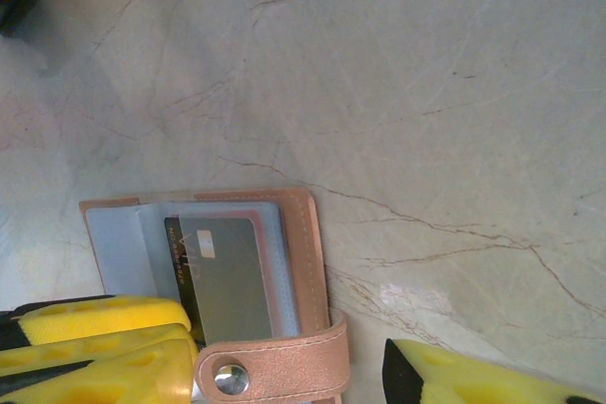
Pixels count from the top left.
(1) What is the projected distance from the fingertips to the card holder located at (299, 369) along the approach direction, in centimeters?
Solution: 0.8
